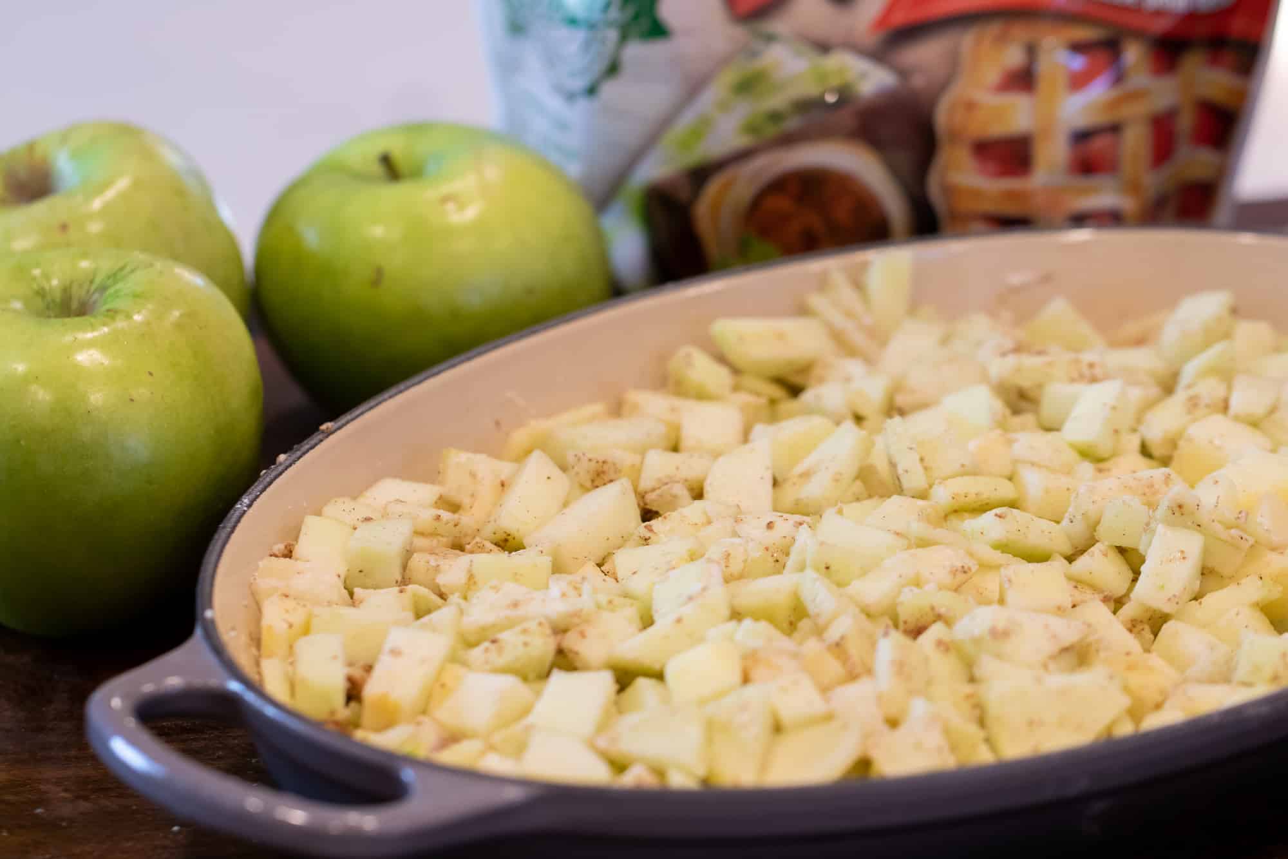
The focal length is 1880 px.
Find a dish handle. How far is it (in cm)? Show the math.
Location: (266, 806)
Endpoints: (85, 713), (514, 829)
Span in pixels = √((514 - 85)² + (829 - 713)²) = 444 px
Real span ≈ 6.7 cm
Distance from the camera = focal length × real span / span in pixels = 1880 × 6.7 / 444 = 28.4 cm
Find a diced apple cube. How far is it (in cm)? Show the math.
Location: (1050, 711)
Endpoints: (984, 723), (1129, 698)
Span in pixels = √((1129 - 984)² + (723 - 698)²) = 147 px
Real span ≈ 2.4 cm
Distance from the camera = focal length × real span / span in pixels = 1880 × 2.4 / 147 = 30.7 cm
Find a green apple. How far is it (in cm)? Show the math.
Location: (420, 256)
Endpoints: (260, 302), (590, 207)
Span in pixels = √((590 - 260)² + (302 - 207)²) = 343 px
Real span ≈ 8.2 cm
Distance from the camera = focal length × real span / span in pixels = 1880 × 8.2 / 343 = 44.9 cm
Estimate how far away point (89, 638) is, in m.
0.394
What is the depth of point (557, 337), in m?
0.420
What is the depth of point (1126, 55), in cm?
49.3
